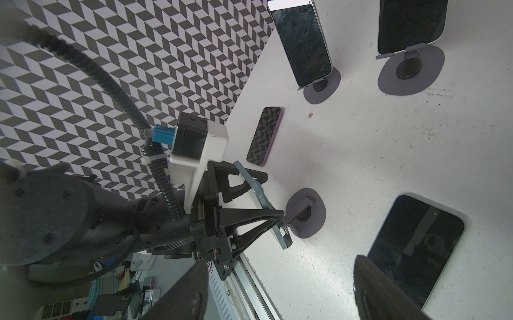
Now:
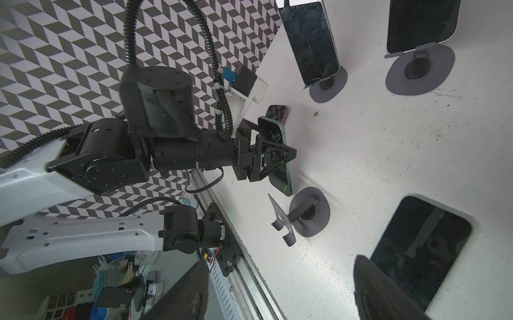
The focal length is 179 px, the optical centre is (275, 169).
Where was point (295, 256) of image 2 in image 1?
[291, 257]
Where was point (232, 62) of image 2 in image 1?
[226, 65]
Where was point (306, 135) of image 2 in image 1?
[301, 136]
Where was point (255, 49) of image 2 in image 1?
[249, 51]
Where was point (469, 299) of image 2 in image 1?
[464, 296]
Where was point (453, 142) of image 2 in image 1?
[444, 141]
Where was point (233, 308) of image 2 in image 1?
[231, 313]
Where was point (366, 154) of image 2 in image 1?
[361, 154]
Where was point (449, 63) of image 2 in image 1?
[438, 63]
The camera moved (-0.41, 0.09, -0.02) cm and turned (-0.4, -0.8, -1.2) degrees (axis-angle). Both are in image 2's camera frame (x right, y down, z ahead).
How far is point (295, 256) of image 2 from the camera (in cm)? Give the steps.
Match in image 1: (291, 257)
Lens distortion: small, but non-square pixels can throw off triangulation
Depth by eye ≈ 32.8 cm
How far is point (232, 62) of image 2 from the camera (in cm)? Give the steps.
Match in image 1: (226, 65)
Lens distortion: small, but non-square pixels can throw off triangulation
Depth by eye ≈ 61.6 cm
